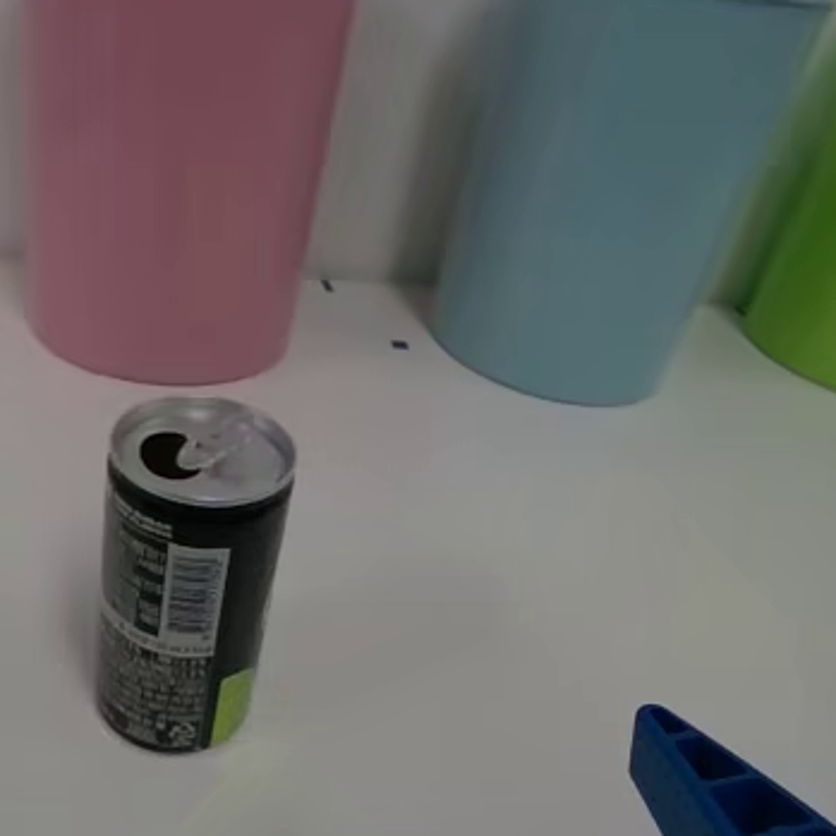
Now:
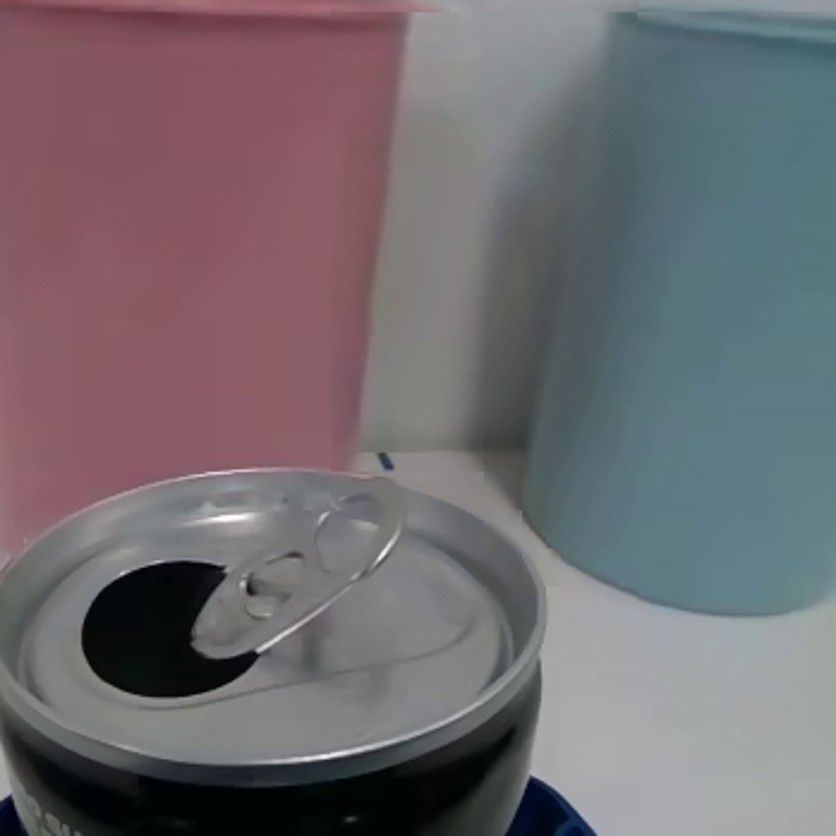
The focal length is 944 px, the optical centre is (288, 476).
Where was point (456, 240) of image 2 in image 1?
[395, 109]
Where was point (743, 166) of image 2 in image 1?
[595, 58]
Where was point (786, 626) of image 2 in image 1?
[609, 413]
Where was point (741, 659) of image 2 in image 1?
[571, 428]
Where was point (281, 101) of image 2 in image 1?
out of view
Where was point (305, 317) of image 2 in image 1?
[278, 139]
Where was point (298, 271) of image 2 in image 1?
[276, 104]
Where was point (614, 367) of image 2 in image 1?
[501, 208]
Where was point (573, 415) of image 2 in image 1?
[470, 247]
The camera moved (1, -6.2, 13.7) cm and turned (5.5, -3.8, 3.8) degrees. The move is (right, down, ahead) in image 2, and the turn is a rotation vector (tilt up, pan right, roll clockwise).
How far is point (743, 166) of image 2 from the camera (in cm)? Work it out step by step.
Same point in image 1: (595, 58)
Lens distortion: small
With the camera's turn undone = (595, 58) rotated by (-5.5, 3.8, -3.8) degrees = (627, 133)
Disparity in x = 627 - 743 = -116 px
Pixels from centre = 627 - 288 = 339 px
Depth = (focal length * move right - pixels from centre * move ahead) / disparity = (944 * 1 - 339 * 13.7) / (-116) = (944 - 4644.3) / (-116) = -3700.3 / (-116) = 31.9 cm
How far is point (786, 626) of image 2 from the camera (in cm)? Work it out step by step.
Same point in image 1: (609, 413)
Lens distortion: small
With the camera's turn undone = (609, 413) rotated by (-5.5, 3.8, -3.8) degrees = (677, 480)
Disparity in y = 480 - 626 = -146 px
Pixels from centre = 480 - 476 = 4 px
Depth = (focal length * move down - pixels from centre * move ahead) / disparity = (944 * (-6.2) - 4 * 13.7) / (-146) = (-5852.8 - 54.8) / (-146) = -5907.6 / (-146) = 40.5 cm
